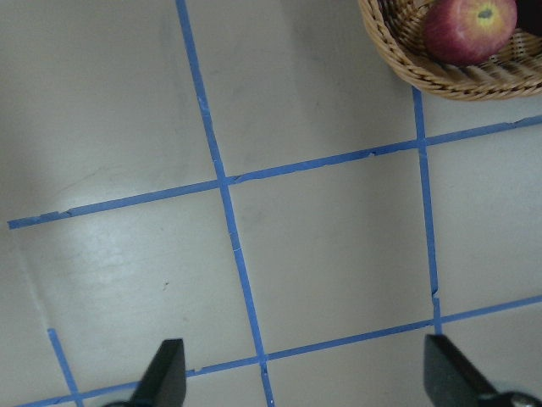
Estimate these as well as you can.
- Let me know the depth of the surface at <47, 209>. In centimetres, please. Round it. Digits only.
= 45
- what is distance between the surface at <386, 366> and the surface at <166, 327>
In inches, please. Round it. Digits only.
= 12
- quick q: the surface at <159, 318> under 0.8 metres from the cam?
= yes
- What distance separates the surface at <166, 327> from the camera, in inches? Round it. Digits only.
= 19
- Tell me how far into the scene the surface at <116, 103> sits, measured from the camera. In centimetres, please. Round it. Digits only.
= 42
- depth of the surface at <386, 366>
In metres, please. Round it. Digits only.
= 0.53
